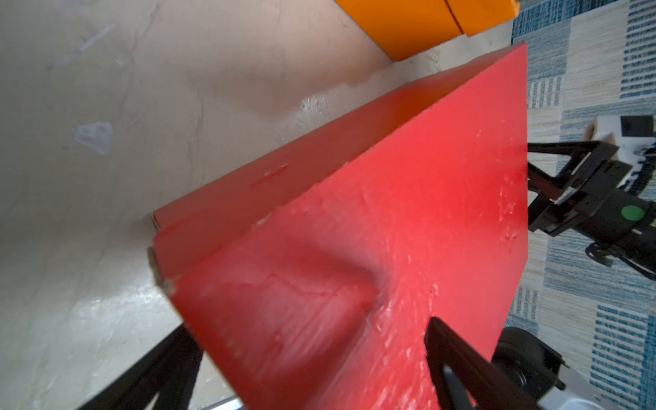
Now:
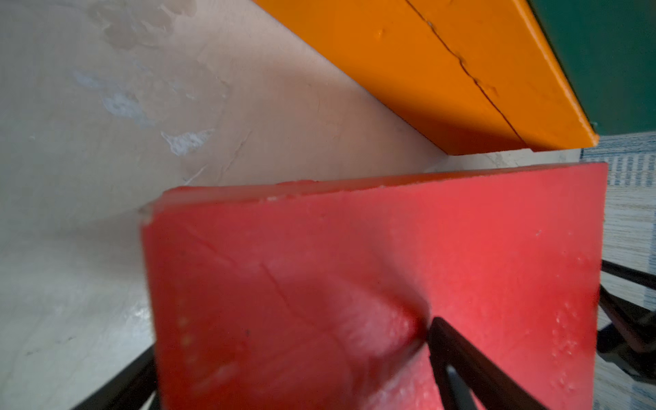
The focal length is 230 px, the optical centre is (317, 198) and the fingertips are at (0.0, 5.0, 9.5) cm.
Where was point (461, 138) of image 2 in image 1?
[402, 39]
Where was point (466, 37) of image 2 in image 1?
out of view
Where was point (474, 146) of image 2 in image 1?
[416, 46]
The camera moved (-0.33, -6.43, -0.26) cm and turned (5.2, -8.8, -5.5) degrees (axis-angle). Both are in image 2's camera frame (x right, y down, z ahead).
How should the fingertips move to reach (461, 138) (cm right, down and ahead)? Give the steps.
Same point in image 1: (402, 39)
Lens distortion: small, but non-square pixels can throw off triangulation
Depth ~ 23.3 cm
Right of the camera ~ 14.6 cm
Down from the camera ~ -5.7 cm
From the fingertips = (right, down, depth) - fingertips = (14.6, -5.7, 23.3) - (0.0, 5.0, 9.5) = (14.6, -10.7, 13.8) cm
Between the fingers? no
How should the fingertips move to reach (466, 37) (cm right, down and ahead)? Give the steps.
Same point in image 1: out of view, so can't triangulate
Depth ~ 13.8 cm
Right of the camera ~ 9.0 cm
Down from the camera ~ -9.1 cm
From the fingertips = (right, down, depth) - fingertips = (9.0, -9.1, 13.8) - (0.0, 5.0, 9.5) = (9.0, -14.1, 4.3) cm
Between the fingers? no
